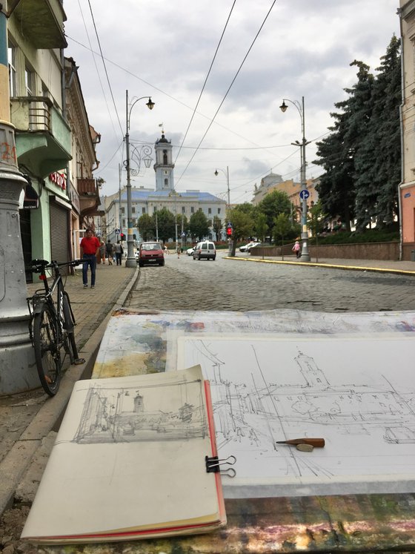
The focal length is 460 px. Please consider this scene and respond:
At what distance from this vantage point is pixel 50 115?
1246 cm

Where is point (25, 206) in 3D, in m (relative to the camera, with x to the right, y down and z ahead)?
(-4.46, -1.73, 11.39)

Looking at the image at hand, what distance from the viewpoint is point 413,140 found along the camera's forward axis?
23125 millimetres

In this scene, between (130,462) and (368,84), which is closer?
(130,462)

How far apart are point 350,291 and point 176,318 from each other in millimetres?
8546

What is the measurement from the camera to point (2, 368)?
11.8 feet

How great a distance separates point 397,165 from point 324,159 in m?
8.54

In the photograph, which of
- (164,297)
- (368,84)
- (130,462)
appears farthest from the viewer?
(368,84)

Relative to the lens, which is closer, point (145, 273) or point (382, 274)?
point (382, 274)

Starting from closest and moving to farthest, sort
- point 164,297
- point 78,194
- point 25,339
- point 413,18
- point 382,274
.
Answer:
point 25,339, point 164,297, point 382,274, point 413,18, point 78,194

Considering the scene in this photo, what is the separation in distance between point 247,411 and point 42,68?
16460 mm

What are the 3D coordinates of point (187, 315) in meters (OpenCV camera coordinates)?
(-0.16, 0.31, 3.71)

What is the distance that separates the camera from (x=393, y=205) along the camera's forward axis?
2933 centimetres

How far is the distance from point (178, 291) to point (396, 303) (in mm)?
5717

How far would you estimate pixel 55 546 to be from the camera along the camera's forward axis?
1.77 meters

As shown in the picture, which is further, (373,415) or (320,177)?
(320,177)

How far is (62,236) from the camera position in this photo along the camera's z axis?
1984cm

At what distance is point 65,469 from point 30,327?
178cm

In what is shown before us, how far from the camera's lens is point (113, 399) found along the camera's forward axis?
2.47 meters

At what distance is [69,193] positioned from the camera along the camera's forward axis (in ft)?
67.4

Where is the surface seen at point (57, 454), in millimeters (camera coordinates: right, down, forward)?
(-696, 822, 2154)

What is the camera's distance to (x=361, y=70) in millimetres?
33312

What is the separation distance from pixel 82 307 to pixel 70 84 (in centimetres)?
1482
